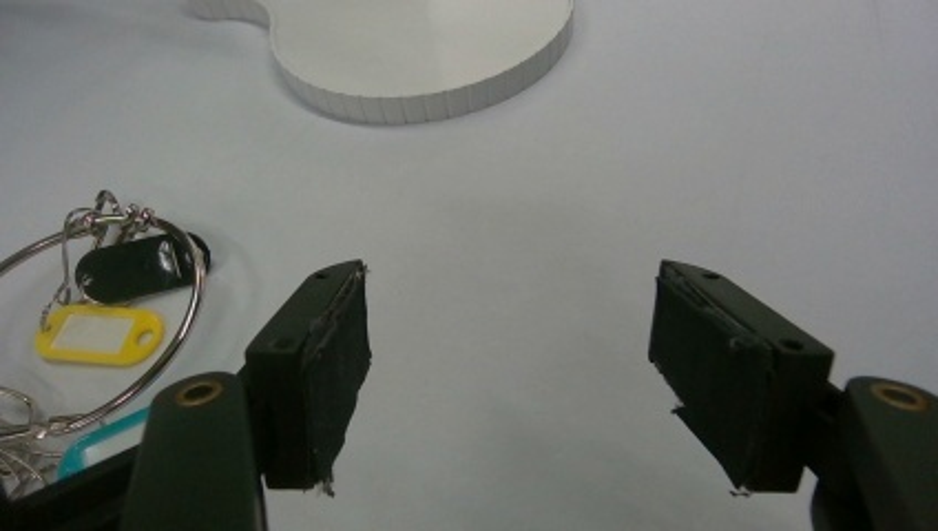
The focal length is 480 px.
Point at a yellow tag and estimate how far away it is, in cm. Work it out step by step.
Pixel: (96, 335)
Edge pixels: (36, 335), (162, 335)
Apparent size = 162 - 36 = 126 px
Physical size: about 4.8 cm
Distance = focal length * physical size / apparent size = 480 * 4.8 / 126 = 18.3 cm
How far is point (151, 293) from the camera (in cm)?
18.6
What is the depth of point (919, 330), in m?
0.156
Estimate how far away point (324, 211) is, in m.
0.207
